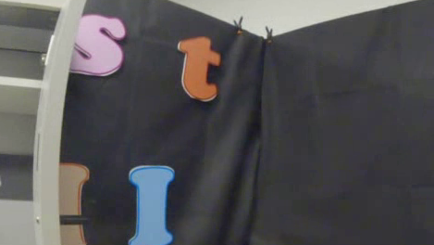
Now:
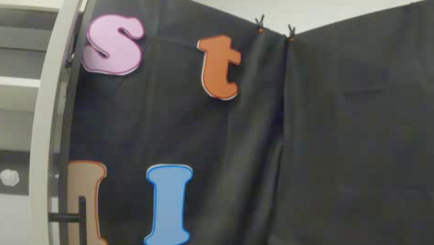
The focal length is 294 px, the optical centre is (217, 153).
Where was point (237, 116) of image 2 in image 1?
[216, 117]
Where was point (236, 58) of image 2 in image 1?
[215, 60]
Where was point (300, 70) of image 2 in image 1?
[277, 71]
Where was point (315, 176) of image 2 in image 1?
[295, 176]
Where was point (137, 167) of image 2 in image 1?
[119, 169]
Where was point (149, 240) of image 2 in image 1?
[133, 243]
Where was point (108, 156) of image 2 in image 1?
[91, 158]
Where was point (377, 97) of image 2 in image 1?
[355, 98]
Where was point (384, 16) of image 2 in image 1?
[362, 19]
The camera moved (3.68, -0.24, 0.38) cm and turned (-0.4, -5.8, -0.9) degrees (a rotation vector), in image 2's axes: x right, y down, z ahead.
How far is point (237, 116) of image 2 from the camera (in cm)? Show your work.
Same point in image 1: (216, 117)
Lens distortion: too large to triangulate
Estimated depth ≈ 109.0 cm
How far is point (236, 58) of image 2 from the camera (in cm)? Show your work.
Same point in image 1: (215, 60)
Lens distortion: too large to triangulate
Estimated depth ≈ 109.7 cm
